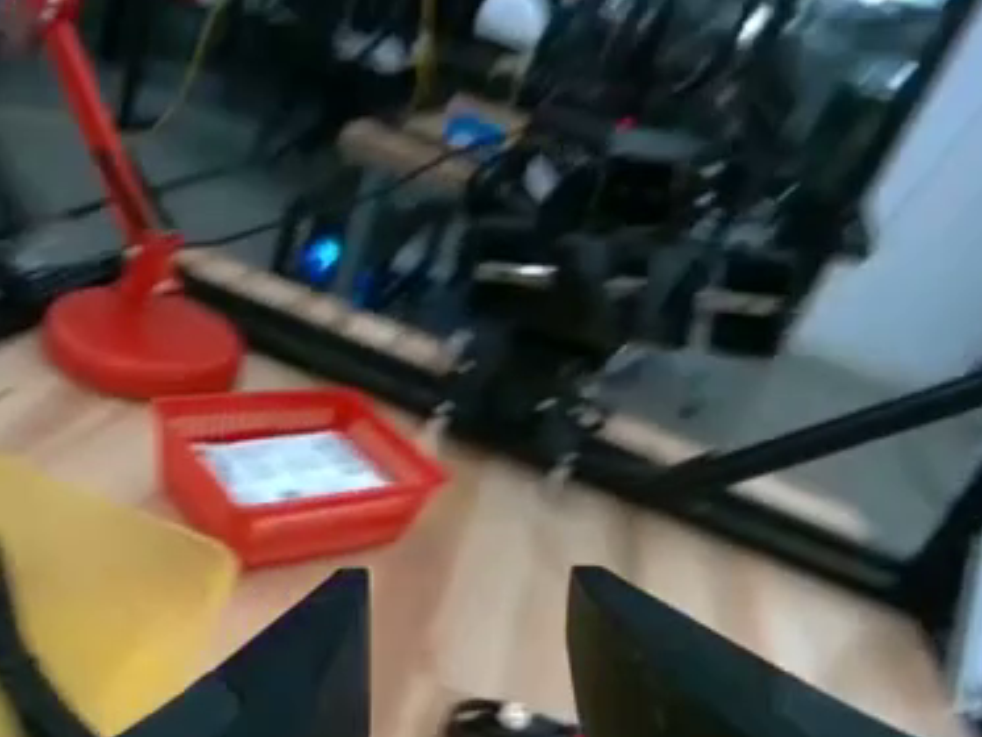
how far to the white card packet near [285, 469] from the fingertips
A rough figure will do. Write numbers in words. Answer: sixteen inches
